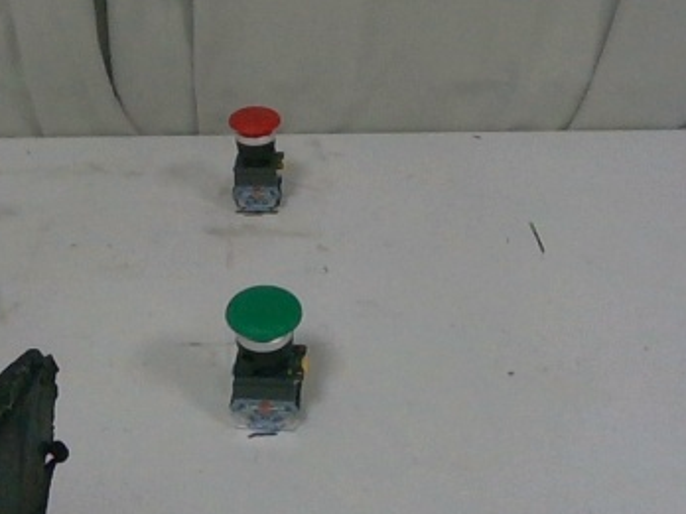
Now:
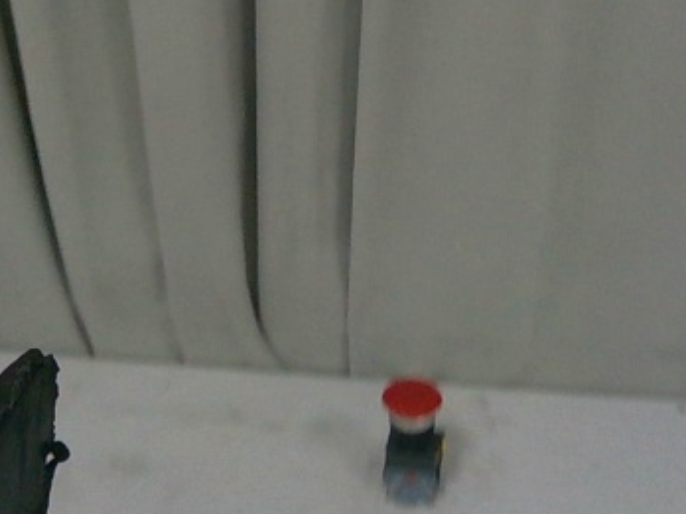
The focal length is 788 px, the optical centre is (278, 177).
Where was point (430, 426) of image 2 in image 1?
[272, 142]
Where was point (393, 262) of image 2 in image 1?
[232, 15]
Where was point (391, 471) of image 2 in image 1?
[239, 186]
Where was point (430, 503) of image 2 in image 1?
[274, 210]
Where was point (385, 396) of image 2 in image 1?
[231, 121]
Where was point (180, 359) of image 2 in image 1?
[38, 130]
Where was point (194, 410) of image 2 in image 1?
[56, 169]
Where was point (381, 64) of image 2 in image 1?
out of view
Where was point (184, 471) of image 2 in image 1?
[54, 211]
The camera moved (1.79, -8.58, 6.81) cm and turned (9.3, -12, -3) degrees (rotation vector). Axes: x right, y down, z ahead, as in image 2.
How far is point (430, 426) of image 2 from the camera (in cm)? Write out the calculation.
Match in image 1: (272, 142)
Lens distortion: small
Without the rotation = (272, 142) rotated by (-9.3, 12, 3) degrees = (438, 276)
Shift in y = 276 - 426 = -150 px
Pixels from centre = 276 - 177 = 99 px
Depth = (focal length * move down - pixels from centre * move ahead) / shift = (788 * (-8.58) - 99 * 6.81) / (-150) = (-6761.04 - 674.19) / (-150) = -7435.23 / (-150) = 49.6 cm
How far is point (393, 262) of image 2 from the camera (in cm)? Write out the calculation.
Match in image 1: (232, 15)
Lens distortion: small
Without the rotation = (232, 15) rotated by (-9.3, 12, 3) degrees = (403, 147)
Shift in y = 147 - 262 = -115 px
Pixels from centre = 147 - 177 = -30 px
Depth = (focal length * move down - pixels from centre * move ahead) / shift = (788 * (-8.58) - (-30) * 6.81) / (-115) = (-6761.04 - (-204.3)) / (-115) = -6556.74 / (-115) = 57.0 cm
